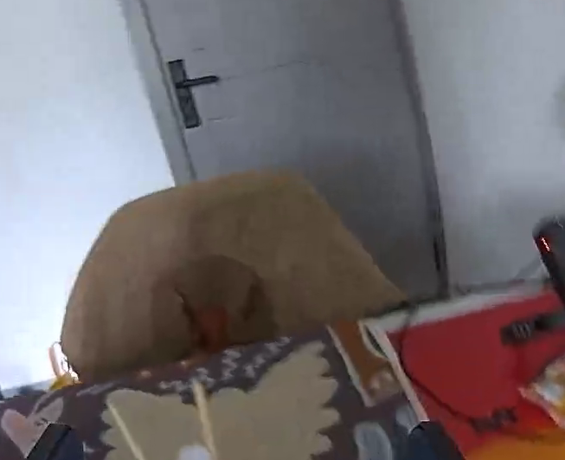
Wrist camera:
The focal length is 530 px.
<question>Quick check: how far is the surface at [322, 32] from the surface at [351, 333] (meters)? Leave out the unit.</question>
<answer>1.31</answer>
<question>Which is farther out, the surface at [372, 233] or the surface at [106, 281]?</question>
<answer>surface at [372, 233]</answer>
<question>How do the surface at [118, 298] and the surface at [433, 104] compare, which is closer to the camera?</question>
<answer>surface at [118, 298]</answer>
